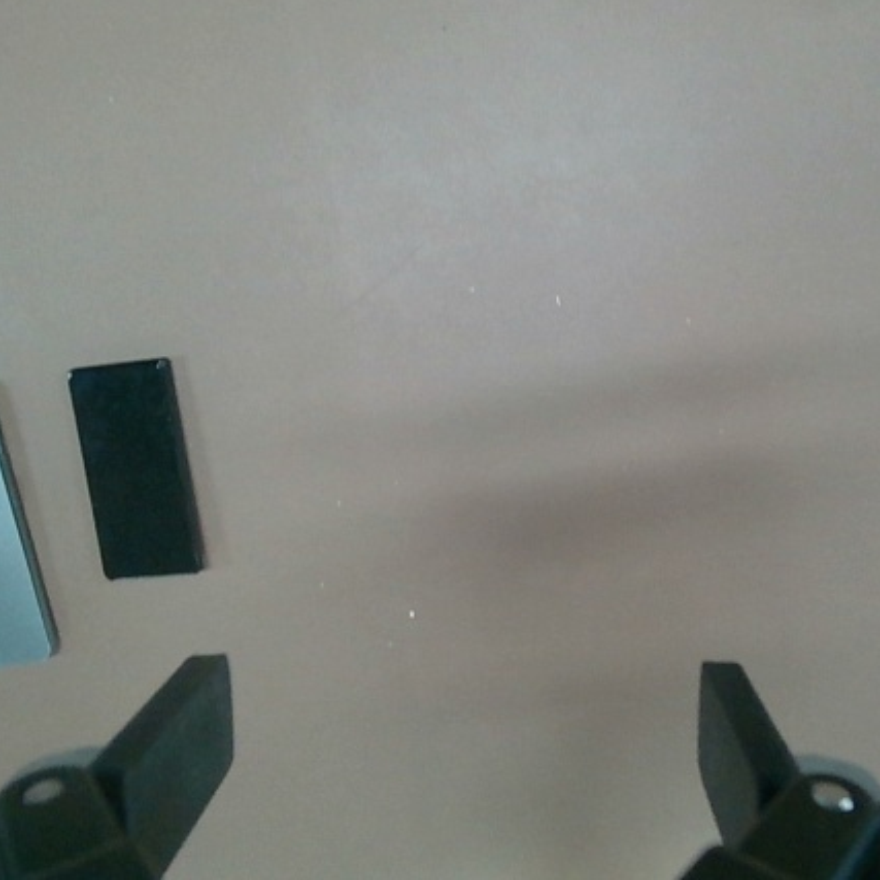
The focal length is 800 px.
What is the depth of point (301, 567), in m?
0.583
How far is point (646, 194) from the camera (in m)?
0.532
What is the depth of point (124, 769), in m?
0.113
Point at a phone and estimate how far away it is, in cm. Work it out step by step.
Position in the image: (137, 466)
Edges: (118, 362), (157, 575)
Span in pixels = sqrt((157 - 118)^2 + (575 - 362)^2) = 217 px
True span ≈ 15.8 cm
Depth = focal length * true span / span in pixels = 800 * 15.8 / 217 = 58.2 cm
